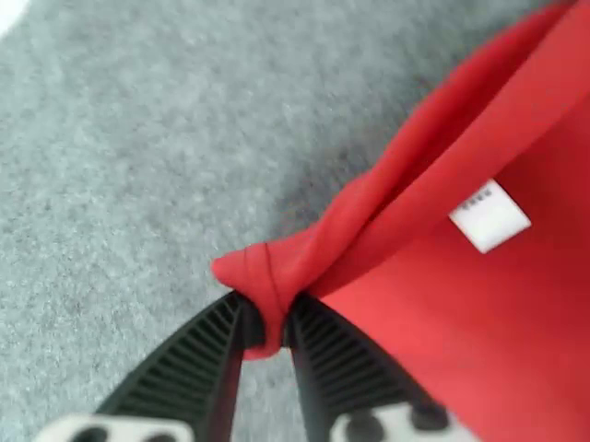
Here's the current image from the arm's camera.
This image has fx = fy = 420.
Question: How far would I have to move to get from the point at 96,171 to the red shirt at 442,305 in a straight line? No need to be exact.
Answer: 21 centimeters

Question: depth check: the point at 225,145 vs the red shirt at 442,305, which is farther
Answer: the point at 225,145

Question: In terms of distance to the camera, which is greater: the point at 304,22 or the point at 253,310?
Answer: the point at 304,22

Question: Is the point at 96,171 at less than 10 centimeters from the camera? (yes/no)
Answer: no

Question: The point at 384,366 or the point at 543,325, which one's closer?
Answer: the point at 384,366

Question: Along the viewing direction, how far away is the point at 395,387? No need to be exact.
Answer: 9 centimeters

